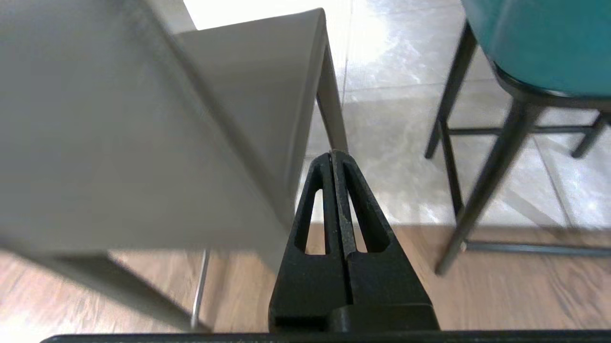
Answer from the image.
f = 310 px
So how far away from us is pixel (37, 198) in this picture?
I'd estimate 27.8 cm.
Using depth, how far is pixel (163, 260) from pixel (37, 198)?
Estimated: 74.3 cm.
Give the depth of pixel (409, 183) relative to the camera.
Estimated at 93.0 cm.
What is the range offset of pixel (445, 34) behind pixel (570, 99)?
Roughly 103.6 cm farther from the camera.
What's the camera's distance to pixel (163, 260)?
94.9 cm from the camera.
the depth at pixel (400, 175)?
Its depth is about 95.4 cm.
